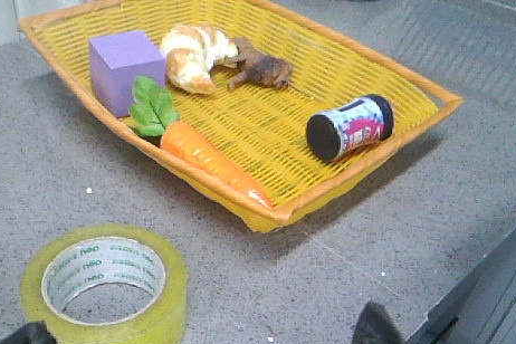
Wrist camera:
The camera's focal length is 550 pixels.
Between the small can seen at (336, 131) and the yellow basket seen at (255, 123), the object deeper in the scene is the yellow basket.
